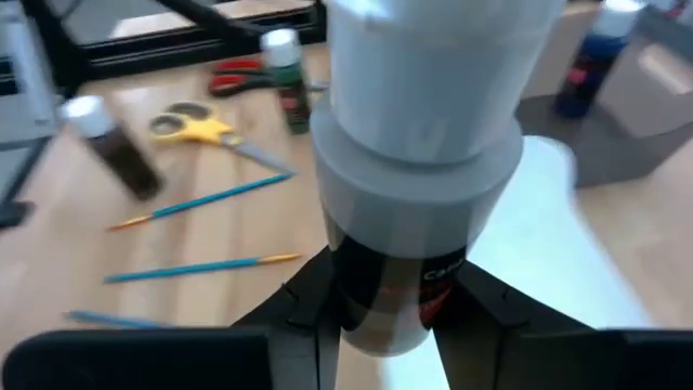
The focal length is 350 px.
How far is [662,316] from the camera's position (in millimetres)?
228

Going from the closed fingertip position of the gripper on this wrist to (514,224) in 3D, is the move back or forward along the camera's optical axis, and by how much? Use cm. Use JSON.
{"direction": "forward", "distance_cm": 16.3}

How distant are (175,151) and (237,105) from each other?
0.088 metres

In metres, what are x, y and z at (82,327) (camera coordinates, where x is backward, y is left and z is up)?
(-0.258, 0.198, -0.098)

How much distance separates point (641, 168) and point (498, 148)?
1.053 ft

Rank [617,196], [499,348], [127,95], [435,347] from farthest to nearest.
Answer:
[127,95], [617,196], [435,347], [499,348]

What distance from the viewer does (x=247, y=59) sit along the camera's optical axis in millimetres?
457

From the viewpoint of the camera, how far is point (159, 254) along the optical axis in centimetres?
29.2

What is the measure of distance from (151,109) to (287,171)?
0.212 m

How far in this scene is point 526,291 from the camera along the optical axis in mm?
241

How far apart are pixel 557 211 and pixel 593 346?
0.733 ft

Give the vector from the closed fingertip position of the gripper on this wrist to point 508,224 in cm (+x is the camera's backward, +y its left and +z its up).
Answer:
(-16.4, -11.5, -0.4)

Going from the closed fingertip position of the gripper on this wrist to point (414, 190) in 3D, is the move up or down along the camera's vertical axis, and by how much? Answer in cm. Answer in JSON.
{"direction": "up", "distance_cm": 1.9}

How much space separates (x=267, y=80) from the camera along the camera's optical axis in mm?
423

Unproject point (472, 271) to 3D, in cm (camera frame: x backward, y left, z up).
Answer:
(-8.3, -3.0, -1.8)

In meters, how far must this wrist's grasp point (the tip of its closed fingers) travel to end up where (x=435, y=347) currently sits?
0.150

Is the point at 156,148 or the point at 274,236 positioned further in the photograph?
the point at 156,148

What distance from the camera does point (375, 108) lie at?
0.141 feet

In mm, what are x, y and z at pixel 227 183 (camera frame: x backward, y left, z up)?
(-335, 115, 12)

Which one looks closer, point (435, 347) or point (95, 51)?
point (435, 347)

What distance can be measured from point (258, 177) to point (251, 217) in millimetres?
47

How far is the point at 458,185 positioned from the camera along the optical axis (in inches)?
1.88

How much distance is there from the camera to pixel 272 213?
1.012 ft

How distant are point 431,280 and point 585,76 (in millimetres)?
342

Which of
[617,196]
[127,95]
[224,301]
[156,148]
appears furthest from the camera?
[127,95]

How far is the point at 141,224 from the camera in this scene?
31.3 centimetres

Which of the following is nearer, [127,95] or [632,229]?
[632,229]
